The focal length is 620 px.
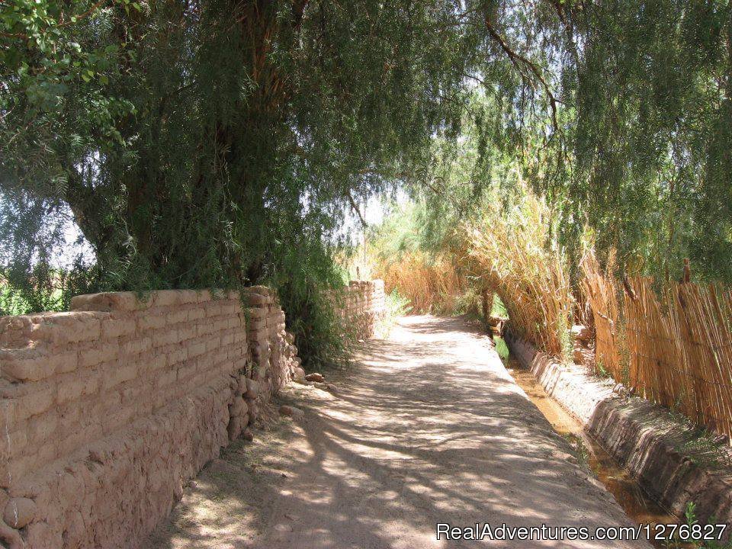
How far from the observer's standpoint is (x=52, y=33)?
386 cm

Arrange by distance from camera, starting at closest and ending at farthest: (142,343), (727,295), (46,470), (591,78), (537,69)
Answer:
1. (46,470)
2. (142,343)
3. (727,295)
4. (591,78)
5. (537,69)

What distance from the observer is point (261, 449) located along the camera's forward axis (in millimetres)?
5883

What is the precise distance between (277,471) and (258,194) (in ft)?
9.04

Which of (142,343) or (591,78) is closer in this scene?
(142,343)

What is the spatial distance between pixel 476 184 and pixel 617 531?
527 cm

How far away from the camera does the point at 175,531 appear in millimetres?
3982

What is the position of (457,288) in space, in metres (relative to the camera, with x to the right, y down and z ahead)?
(3.72, 0.58, 25.45)

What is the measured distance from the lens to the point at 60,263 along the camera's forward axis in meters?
4.91

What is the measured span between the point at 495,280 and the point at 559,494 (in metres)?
12.6

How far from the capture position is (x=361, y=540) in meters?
3.98

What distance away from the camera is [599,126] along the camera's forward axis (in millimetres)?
6395

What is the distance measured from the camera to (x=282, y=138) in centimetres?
688

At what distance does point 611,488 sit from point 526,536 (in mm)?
2833

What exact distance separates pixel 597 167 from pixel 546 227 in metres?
6.34

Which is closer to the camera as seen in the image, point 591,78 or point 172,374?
point 172,374

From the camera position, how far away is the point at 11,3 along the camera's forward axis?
373 centimetres

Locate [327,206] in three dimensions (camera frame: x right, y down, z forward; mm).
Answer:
(-502, -889, 8125)

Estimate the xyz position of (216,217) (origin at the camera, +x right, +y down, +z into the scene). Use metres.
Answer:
(-1.32, -0.50, 5.48)

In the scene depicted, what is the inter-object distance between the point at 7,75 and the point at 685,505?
247 inches

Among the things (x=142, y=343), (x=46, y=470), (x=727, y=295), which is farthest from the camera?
(x=727, y=295)

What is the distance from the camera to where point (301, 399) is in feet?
26.5
